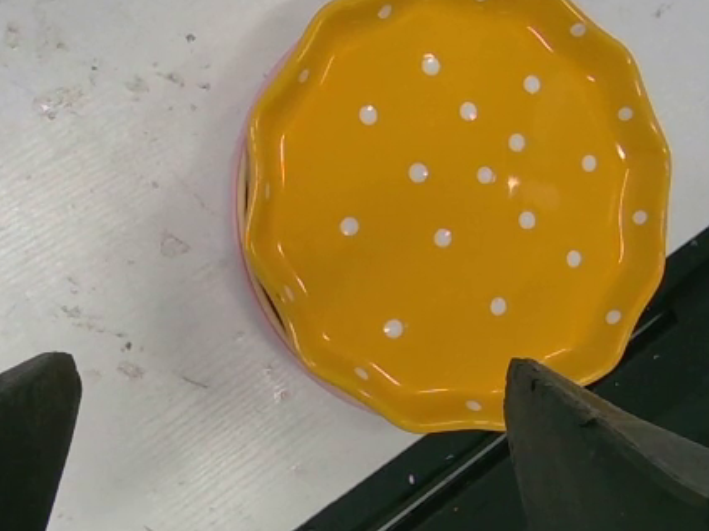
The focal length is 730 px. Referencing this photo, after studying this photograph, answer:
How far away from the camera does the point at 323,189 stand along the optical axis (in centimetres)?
29.7

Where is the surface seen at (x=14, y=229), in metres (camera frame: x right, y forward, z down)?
(-0.147, 0.305, -0.015)

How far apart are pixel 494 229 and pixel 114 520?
0.215m

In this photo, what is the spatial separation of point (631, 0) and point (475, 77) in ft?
0.470

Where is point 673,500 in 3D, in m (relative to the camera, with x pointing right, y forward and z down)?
(0.035, 0.080, 0.026)

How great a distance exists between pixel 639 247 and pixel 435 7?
5.61 inches

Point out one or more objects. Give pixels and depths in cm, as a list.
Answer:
- orange dotted plate (459, 191): 31.8 cm

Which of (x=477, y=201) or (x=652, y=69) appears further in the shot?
(x=652, y=69)

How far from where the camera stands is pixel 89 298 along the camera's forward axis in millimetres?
314

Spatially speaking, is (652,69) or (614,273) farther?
(652,69)

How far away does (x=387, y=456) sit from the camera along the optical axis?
1.179 ft

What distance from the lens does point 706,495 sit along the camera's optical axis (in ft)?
0.255

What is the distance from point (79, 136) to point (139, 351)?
0.099 m

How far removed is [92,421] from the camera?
1.032 feet

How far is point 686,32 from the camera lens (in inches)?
16.33

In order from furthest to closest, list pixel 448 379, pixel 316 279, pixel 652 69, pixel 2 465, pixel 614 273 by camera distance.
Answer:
pixel 652 69, pixel 614 273, pixel 448 379, pixel 316 279, pixel 2 465

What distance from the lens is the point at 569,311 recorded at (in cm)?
33.7

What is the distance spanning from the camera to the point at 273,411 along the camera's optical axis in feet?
1.119
